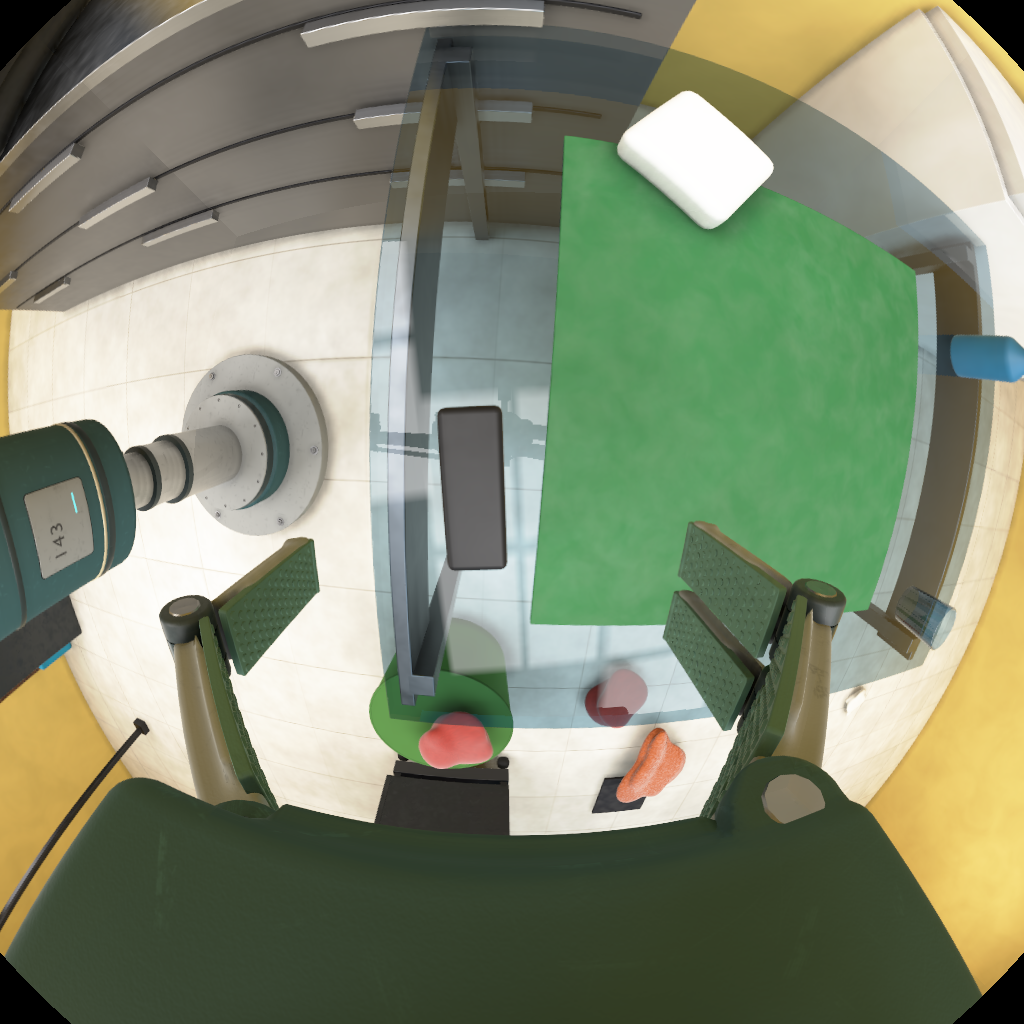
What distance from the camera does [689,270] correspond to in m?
0.32

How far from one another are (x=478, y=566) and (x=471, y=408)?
151 millimetres

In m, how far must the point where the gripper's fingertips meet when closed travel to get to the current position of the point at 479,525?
0.21

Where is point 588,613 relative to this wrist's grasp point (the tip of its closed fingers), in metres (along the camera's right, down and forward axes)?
(0.089, 0.080, 0.250)

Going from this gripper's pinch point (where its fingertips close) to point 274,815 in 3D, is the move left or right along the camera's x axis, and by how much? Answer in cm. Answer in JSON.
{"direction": "left", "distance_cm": 2.4}

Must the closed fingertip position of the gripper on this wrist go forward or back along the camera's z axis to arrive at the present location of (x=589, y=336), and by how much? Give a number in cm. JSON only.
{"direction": "forward", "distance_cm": 17.1}

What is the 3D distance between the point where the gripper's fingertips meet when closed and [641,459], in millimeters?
255

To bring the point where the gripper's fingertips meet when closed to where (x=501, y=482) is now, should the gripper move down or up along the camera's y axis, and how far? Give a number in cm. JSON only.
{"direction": "up", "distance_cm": 5.6}

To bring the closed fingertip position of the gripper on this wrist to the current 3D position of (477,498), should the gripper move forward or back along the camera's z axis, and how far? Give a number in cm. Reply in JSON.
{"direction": "forward", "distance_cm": 20.3}

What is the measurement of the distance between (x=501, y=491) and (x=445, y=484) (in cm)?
5.2

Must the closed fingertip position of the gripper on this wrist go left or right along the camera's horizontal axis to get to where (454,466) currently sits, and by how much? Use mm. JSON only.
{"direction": "left", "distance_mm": 46}

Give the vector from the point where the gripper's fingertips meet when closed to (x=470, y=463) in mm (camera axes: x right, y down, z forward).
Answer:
(-31, -73, 193)

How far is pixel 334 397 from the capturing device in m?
1.04

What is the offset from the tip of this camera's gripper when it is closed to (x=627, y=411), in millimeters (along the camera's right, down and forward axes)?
(115, -123, 191)

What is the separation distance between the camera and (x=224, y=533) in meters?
1.15

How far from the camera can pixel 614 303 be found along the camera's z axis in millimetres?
335

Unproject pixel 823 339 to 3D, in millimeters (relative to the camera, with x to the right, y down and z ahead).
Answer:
(355, -196, 339)

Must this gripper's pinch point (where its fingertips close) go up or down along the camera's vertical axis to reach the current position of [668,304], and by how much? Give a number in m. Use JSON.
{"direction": "up", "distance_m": 0.227}

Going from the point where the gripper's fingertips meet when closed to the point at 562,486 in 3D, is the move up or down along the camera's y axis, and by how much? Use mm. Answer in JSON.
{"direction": "up", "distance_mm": 53}

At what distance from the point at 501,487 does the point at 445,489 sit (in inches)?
2.05
